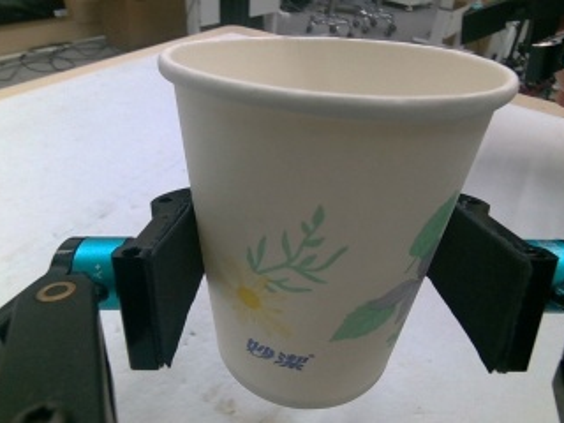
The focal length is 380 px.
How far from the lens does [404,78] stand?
97mm

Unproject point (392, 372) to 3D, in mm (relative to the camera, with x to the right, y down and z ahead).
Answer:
(51, 74, 176)

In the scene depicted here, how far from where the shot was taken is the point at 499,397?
171 millimetres

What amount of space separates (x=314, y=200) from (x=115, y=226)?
8.01 inches

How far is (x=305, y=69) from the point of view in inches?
4.12

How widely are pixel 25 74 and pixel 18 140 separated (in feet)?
7.056

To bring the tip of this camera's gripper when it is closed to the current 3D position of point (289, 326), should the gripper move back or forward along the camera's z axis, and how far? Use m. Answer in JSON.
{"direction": "back", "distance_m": 0.034}

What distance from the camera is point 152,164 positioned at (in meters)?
0.291

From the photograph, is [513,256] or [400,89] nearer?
[513,256]

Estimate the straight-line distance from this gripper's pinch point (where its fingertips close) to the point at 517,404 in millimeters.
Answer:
136

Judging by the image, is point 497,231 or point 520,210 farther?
point 520,210

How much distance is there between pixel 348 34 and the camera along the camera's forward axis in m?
3.156

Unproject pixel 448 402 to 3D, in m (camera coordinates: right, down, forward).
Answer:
(0.073, 0.084, 0.167)

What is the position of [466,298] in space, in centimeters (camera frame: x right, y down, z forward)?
(4.1, 2.0, 8.6)

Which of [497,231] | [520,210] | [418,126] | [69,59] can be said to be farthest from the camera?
[69,59]

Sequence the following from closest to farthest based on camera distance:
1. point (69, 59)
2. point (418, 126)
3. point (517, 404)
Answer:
point (418, 126) → point (517, 404) → point (69, 59)

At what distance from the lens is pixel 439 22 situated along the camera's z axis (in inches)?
92.15

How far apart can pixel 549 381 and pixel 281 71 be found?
18.9 cm

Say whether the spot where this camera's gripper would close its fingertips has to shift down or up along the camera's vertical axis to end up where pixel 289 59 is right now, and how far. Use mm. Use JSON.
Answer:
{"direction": "up", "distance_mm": 48}

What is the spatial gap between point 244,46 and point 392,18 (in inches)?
155.54

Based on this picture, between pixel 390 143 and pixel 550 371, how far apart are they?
7.54 inches

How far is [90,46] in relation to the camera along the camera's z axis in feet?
7.974

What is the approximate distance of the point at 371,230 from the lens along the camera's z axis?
66 mm

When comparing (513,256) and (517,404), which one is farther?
(517,404)

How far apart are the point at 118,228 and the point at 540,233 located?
285 millimetres

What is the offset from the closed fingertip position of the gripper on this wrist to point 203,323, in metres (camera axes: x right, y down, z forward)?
(-0.048, 0.048, 0.074)

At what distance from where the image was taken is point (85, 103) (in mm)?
365
